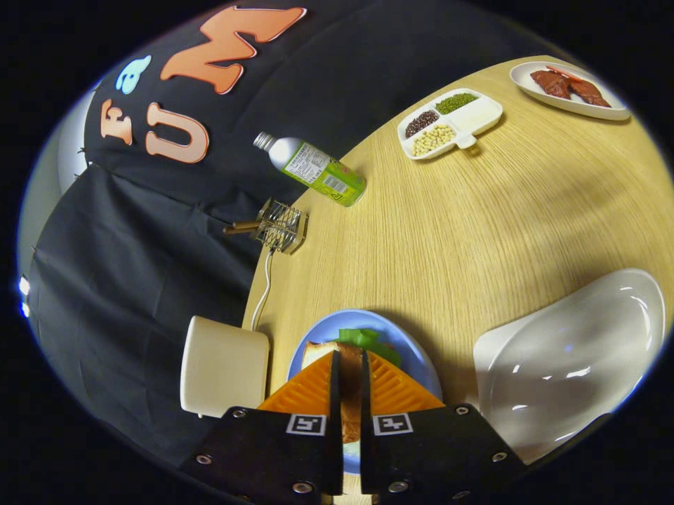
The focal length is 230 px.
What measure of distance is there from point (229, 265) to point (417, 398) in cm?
109.0

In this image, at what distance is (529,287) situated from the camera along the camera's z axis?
4.54 inches

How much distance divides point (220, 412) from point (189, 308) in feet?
2.420

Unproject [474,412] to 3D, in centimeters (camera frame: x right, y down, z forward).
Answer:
(5.2, 7.0, 5.5)

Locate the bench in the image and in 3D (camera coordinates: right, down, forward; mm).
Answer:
(493,231), at (128, -21, 158)

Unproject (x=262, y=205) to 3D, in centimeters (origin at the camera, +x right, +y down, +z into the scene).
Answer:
(-35.7, -25.6, 103.8)

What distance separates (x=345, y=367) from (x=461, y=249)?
0.472ft

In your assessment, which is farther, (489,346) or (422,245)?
(422,245)

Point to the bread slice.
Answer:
(350, 392)

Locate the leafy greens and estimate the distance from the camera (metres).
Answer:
(367, 340), 0.163 metres

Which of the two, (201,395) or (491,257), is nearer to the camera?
(491,257)

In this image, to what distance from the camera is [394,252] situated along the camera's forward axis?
249 mm

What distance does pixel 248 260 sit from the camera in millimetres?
1061

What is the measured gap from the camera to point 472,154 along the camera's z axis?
0.200m

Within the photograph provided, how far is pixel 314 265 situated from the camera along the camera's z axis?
398 mm

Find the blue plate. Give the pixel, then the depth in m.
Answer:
(418, 361), 0.135 m

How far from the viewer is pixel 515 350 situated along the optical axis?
99 millimetres

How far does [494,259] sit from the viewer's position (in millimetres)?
148

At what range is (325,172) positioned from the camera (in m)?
0.327

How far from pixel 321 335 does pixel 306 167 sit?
0.858ft

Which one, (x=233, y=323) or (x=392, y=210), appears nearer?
(x=392, y=210)
